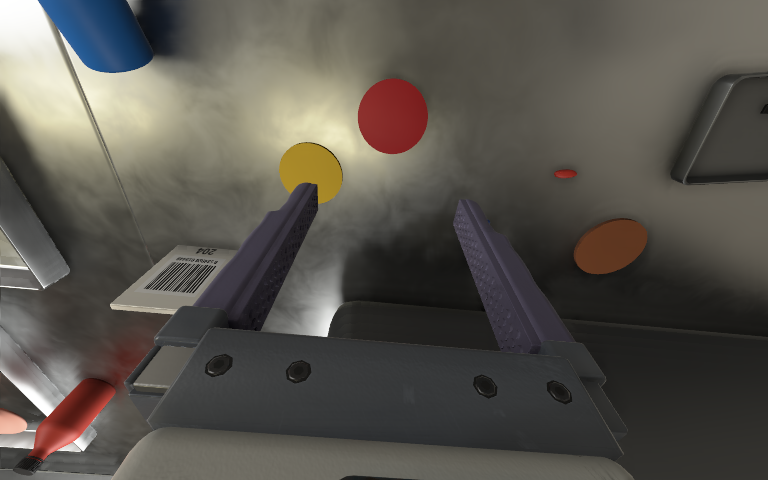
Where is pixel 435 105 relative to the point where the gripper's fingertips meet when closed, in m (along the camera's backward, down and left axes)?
(-0.139, -0.124, -0.053)

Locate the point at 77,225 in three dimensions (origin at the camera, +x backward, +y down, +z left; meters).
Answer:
(-0.418, -0.021, 0.451)

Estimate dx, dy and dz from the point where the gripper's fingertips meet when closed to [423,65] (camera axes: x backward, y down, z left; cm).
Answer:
(-12.0, -15.5, -3.8)

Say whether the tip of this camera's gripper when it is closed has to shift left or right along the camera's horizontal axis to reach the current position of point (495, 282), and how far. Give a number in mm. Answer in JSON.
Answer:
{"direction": "right", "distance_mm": 40}

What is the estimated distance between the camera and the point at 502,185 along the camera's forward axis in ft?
1.156

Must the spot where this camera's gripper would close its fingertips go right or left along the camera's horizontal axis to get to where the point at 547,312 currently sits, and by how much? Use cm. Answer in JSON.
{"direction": "right", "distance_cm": 5.0}

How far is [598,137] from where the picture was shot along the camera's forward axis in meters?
0.320

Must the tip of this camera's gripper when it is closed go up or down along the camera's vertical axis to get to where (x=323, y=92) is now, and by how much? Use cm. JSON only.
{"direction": "up", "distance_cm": 13.5}

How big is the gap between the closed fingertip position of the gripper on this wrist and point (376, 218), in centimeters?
21.4

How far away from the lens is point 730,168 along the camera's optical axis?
1.091 feet

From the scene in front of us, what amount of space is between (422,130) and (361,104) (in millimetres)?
71

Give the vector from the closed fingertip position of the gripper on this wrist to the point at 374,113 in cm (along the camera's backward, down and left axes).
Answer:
(-13.7, -11.4, 1.2)

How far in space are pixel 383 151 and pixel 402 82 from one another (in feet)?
0.237

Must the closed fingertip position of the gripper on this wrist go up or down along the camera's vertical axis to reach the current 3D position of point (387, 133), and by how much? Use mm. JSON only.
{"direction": "up", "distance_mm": 97}

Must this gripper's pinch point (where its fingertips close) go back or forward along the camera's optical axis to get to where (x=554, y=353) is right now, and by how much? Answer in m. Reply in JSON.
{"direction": "back", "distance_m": 0.091}

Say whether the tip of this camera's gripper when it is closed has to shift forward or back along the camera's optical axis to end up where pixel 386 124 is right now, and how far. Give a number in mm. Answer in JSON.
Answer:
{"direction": "forward", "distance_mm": 142}

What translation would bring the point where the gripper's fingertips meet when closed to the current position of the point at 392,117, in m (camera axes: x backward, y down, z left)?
(-0.139, -0.111, -0.007)

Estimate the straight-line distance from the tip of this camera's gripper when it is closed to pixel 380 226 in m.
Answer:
0.220

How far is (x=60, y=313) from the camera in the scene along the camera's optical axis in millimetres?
520

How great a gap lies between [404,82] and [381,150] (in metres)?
0.072
